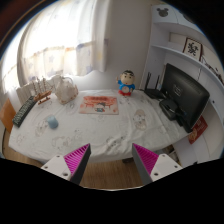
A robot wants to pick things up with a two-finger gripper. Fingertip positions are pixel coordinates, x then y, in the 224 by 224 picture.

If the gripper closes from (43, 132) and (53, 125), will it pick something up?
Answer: No

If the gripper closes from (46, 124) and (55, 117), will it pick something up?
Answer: Yes

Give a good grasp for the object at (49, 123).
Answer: [[47, 126], [58, 119]]

